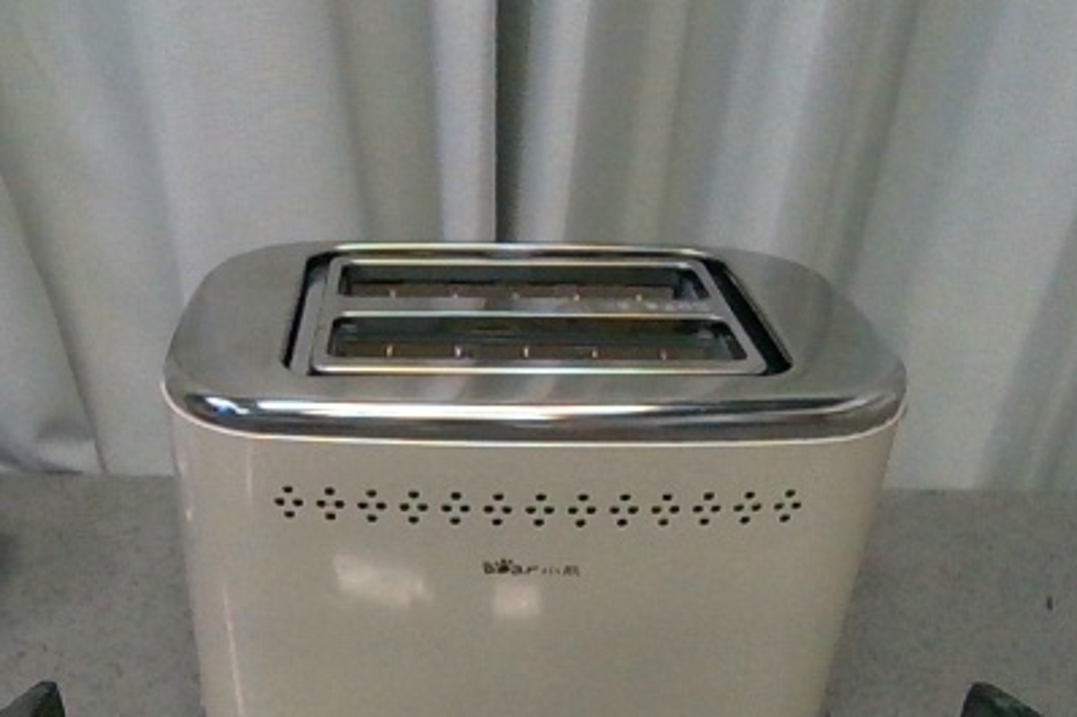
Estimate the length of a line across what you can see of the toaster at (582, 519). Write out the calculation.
Actual size ≈ 23.0 cm
Opposite edges: (182, 519), (869, 519)
Size in the image = 869 − 182 = 687 px
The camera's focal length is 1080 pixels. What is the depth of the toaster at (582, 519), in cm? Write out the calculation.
Depth = focal length × actual size ÷ size in the image = 1080 × 23.0 ÷ 687 = 36.2 cm
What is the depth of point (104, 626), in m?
0.520
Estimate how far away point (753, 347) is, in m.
0.369
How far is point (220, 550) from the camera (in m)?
0.364
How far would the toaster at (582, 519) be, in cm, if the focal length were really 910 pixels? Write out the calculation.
Depth = focal length × actual size ÷ size in the image = 910 × 23.0 ÷ 687 = 30.5 cm
